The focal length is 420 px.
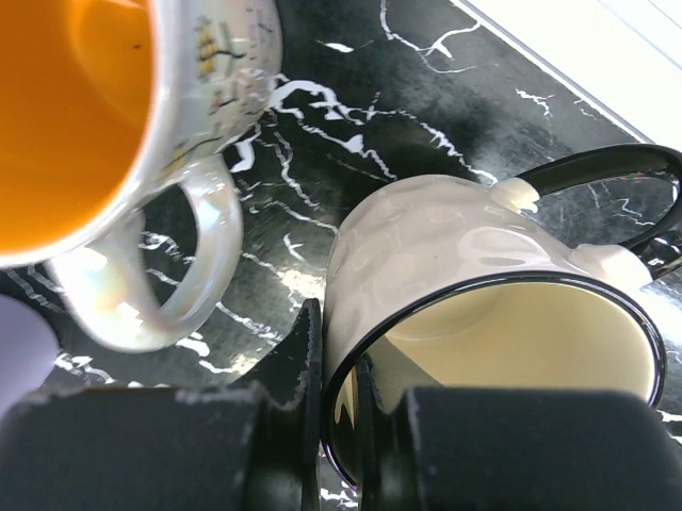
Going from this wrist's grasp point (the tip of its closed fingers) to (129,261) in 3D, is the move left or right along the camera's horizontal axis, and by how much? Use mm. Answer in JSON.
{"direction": "left", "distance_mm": 49}

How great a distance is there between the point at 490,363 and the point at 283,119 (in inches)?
5.30

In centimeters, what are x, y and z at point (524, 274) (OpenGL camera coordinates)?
(4.0, -0.3, -9.3)

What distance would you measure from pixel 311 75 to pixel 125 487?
0.173 meters

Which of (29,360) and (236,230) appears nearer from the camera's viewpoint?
(236,230)

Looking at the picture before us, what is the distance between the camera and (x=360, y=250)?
12.9cm

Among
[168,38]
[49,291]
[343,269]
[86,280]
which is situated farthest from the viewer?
[49,291]

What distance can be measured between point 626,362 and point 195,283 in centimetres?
13.5

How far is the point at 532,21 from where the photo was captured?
16.7cm

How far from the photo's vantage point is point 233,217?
0.538 feet

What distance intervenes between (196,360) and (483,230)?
0.612ft

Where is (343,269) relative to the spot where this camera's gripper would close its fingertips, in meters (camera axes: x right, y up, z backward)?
(0.001, 0.016, 0.018)

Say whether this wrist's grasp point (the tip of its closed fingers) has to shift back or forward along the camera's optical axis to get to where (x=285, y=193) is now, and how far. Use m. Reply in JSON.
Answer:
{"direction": "forward", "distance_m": 0.047}

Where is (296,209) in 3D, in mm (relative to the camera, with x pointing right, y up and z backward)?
(-23, 24, -200)

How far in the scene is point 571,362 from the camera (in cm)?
13.8

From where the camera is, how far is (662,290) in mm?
217

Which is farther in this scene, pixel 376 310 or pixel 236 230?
pixel 236 230

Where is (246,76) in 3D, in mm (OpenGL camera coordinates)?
(-27, 50, -112)

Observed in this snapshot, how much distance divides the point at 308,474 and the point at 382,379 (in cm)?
2.2

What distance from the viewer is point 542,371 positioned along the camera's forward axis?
148 mm

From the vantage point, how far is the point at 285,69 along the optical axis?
0.174m

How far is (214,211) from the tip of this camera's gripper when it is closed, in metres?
0.063

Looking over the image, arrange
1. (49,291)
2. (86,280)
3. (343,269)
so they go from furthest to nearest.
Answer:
(49,291), (343,269), (86,280)

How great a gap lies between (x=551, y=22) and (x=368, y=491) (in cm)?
18.4

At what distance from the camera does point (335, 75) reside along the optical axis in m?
0.175

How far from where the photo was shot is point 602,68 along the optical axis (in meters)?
0.174

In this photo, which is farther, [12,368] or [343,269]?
[12,368]
